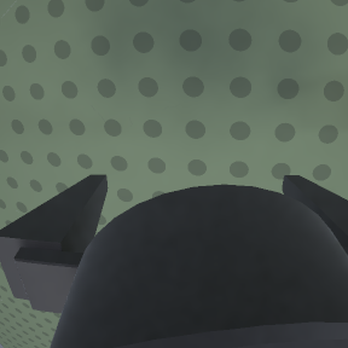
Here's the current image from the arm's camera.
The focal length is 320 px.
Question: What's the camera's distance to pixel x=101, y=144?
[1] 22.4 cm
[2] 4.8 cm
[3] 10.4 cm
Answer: 1

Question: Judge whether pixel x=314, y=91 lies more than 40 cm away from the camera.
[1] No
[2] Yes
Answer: 1

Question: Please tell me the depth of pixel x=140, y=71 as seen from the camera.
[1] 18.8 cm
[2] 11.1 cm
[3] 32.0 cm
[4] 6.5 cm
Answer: 1

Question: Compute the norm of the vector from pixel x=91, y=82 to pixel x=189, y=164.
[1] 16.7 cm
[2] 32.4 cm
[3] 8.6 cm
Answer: 3

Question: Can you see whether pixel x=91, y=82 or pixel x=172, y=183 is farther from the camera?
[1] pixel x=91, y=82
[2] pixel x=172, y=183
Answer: 2

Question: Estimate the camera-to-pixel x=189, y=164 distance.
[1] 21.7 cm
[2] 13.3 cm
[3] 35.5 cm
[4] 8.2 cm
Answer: 1

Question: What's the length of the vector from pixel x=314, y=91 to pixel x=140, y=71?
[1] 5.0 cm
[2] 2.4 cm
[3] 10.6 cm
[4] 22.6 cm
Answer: 3

